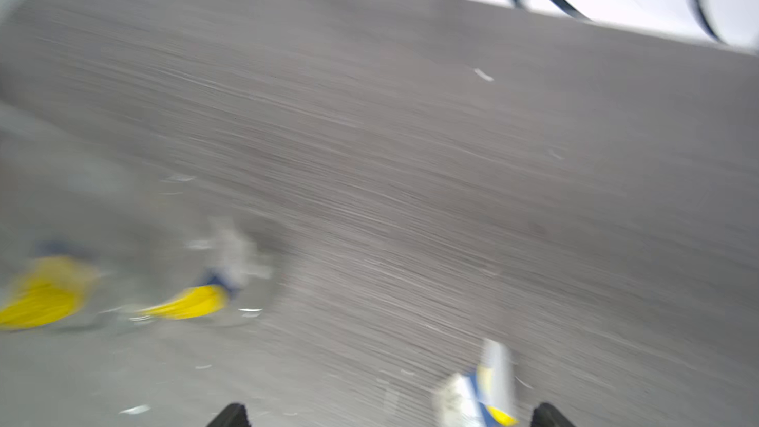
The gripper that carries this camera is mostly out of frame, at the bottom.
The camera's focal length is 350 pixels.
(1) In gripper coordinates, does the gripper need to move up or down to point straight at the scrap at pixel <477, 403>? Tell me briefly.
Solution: You'd move down.
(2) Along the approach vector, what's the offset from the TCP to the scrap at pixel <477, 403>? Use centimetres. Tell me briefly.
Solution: About 12.5 centimetres.
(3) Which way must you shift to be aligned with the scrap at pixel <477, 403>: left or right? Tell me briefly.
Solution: Looks like right.
